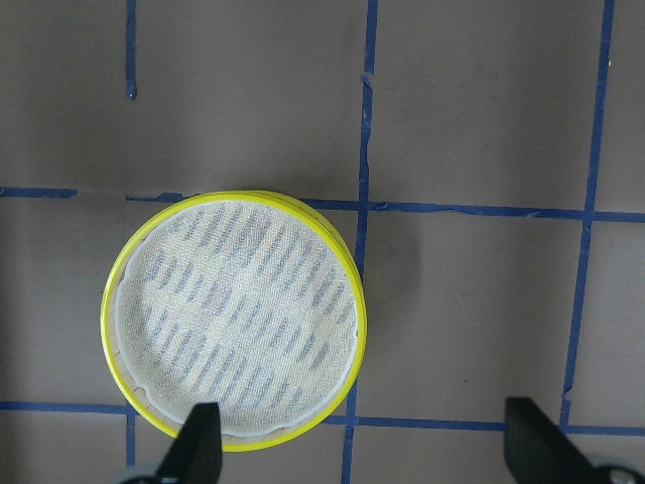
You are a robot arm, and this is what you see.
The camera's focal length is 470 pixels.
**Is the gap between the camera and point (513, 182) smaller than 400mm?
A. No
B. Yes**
A

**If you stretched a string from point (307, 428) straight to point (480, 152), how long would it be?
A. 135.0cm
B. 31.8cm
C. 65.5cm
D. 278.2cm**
B

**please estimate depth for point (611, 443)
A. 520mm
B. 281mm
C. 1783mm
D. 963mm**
A

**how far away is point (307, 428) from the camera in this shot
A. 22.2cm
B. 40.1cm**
B

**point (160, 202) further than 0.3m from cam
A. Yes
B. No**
A

